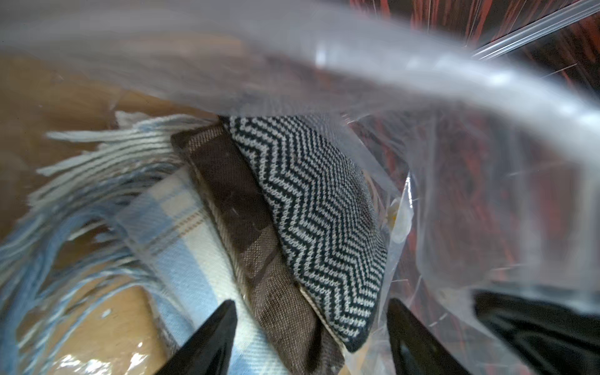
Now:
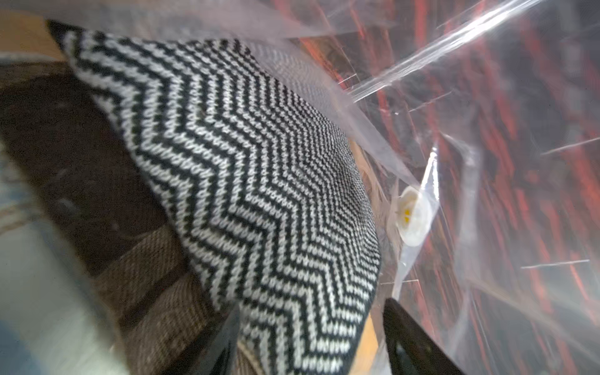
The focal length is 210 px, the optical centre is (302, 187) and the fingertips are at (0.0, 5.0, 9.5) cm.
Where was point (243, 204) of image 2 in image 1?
[314, 212]
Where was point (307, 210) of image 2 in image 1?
[345, 216]
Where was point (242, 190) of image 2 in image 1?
[314, 204]
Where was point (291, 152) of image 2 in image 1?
[335, 177]
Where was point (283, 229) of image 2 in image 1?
[334, 229]
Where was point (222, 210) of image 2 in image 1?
[305, 216]
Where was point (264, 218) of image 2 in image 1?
[325, 221]
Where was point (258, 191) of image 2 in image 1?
[321, 204]
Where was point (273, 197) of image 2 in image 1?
[328, 208]
